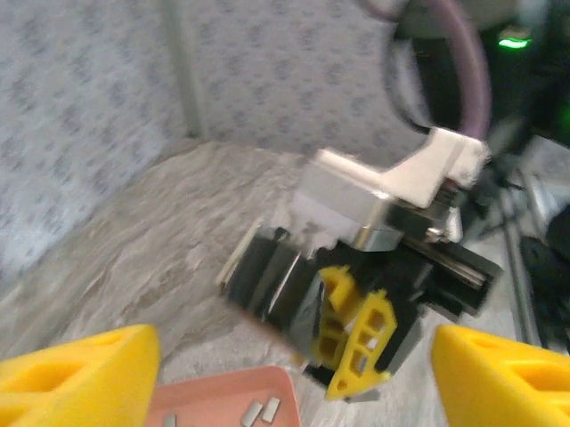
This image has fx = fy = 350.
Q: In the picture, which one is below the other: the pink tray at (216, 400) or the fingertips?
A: The pink tray at (216, 400)
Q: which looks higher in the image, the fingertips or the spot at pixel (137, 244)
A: The spot at pixel (137, 244)
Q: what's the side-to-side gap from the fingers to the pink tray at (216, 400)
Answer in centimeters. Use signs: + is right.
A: -8.6
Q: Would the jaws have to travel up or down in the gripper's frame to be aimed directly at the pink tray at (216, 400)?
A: down
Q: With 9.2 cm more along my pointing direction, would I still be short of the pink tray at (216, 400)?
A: Yes
